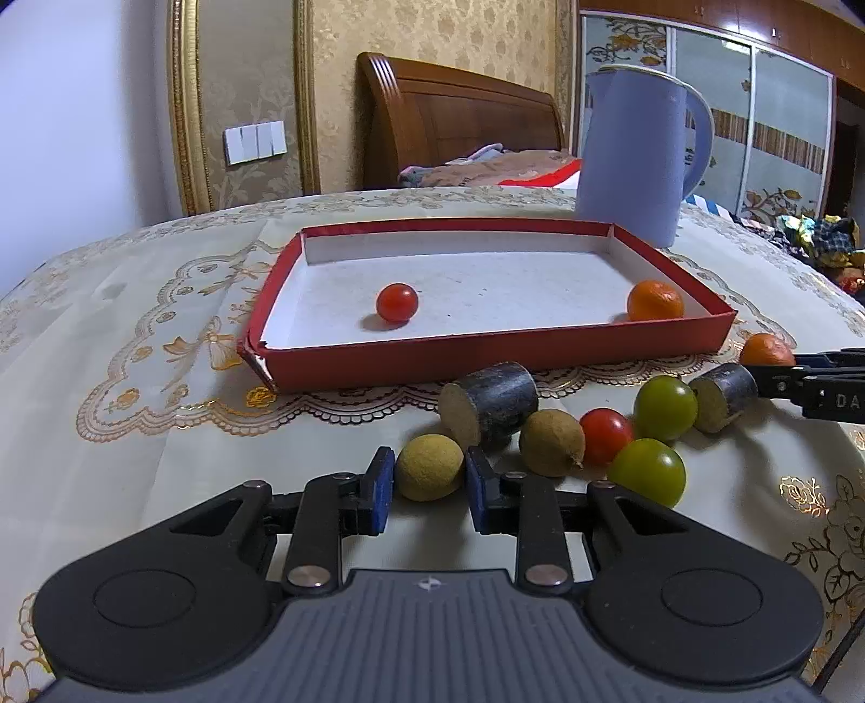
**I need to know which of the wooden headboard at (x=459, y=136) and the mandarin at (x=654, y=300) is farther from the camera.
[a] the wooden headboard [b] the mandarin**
[a] the wooden headboard

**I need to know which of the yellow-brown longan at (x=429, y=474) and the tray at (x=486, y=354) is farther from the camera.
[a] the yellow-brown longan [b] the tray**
[b] the tray

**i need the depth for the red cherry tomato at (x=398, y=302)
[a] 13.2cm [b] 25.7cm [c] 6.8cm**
[b] 25.7cm

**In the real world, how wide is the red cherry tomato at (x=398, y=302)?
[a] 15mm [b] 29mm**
[b] 29mm

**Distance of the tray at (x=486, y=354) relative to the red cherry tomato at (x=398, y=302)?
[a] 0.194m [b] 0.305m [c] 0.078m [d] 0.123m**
[c] 0.078m

